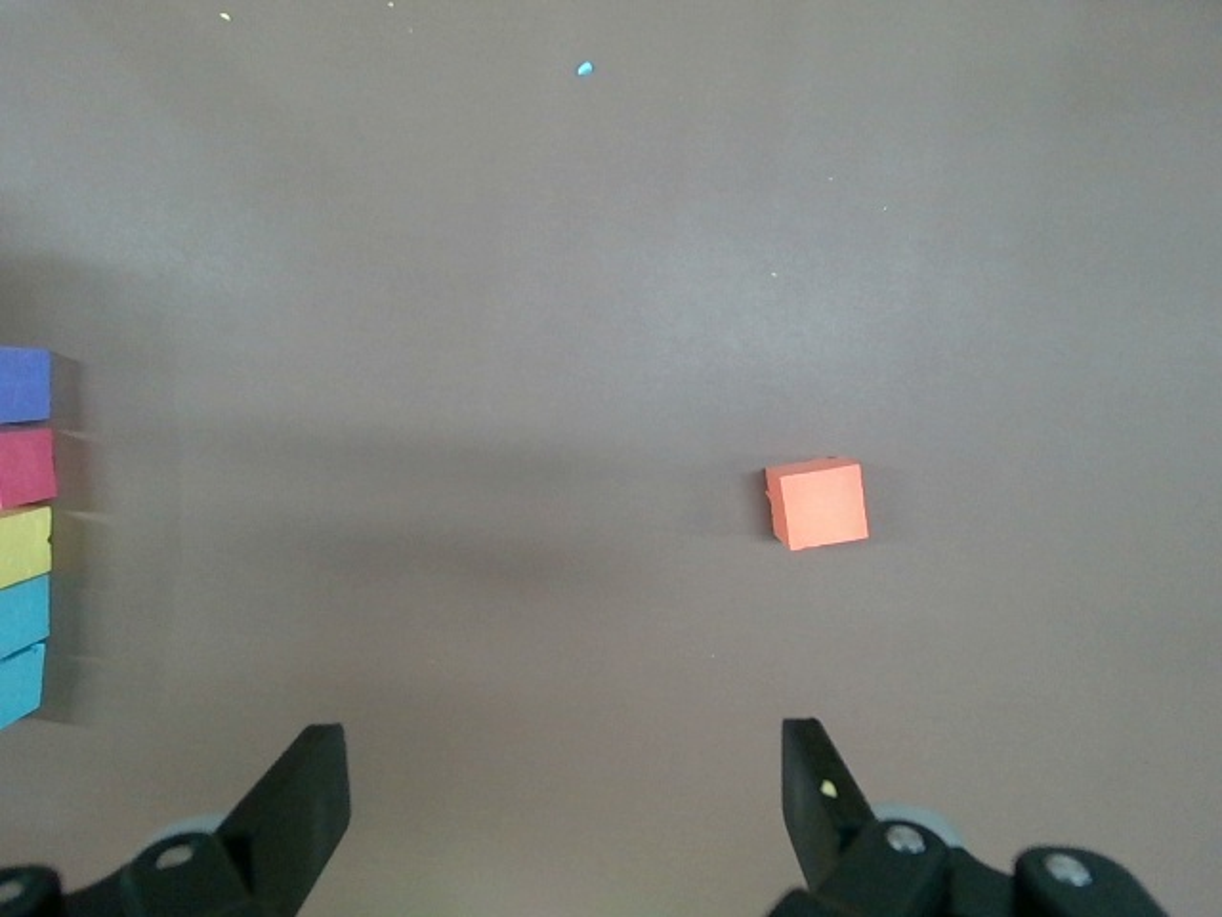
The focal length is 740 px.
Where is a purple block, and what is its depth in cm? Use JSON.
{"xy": [23, 363], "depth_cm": 59.4}
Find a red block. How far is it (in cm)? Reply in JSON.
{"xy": [27, 467], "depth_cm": 60.3}
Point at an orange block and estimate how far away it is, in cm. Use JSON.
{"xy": [816, 497], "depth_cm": 56.3}
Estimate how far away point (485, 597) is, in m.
0.640
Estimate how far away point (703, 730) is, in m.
0.651
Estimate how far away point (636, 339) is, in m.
0.608
